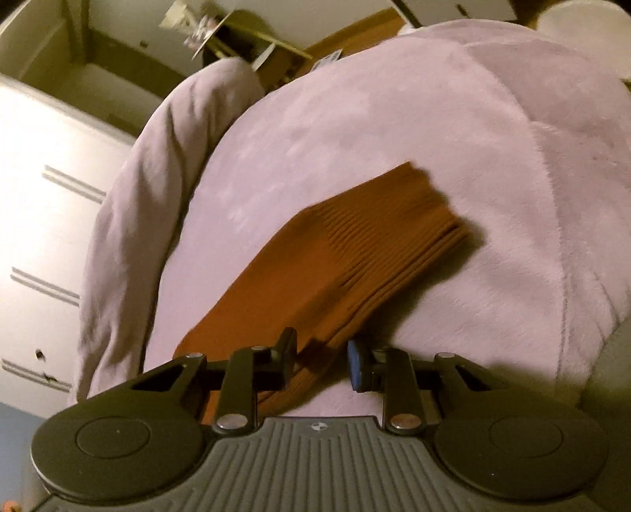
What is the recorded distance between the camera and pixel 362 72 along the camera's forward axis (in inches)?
9.77

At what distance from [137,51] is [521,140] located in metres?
3.560

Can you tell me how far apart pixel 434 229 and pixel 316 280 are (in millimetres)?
72

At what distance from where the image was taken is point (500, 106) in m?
0.137

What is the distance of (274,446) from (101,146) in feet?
7.872

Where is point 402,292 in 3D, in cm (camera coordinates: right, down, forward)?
(4.2, 1.4, 14.4)

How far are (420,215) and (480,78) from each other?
12.1 centimetres

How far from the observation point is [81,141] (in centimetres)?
147.7

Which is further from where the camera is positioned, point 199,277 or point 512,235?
point 199,277

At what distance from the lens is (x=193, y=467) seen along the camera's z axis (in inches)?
1.59

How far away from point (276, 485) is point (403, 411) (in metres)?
0.034

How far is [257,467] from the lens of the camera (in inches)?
1.69

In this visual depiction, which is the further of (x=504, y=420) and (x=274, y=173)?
(x=274, y=173)

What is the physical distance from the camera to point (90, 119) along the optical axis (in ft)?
4.856

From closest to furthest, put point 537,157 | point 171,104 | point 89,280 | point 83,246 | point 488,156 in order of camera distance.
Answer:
point 537,157 < point 488,156 < point 89,280 < point 171,104 < point 83,246

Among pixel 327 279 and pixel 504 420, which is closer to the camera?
pixel 504 420

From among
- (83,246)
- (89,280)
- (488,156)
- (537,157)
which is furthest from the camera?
(83,246)

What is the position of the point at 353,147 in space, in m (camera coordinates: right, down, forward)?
(0.027, -0.092, 0.216)

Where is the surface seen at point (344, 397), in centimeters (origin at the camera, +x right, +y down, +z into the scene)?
(1.3, 7.0, 14.4)

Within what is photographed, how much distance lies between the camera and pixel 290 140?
28.8 cm

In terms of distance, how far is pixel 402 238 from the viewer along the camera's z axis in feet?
0.475

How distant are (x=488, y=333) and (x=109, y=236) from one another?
582mm

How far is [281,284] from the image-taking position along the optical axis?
19.5 centimetres
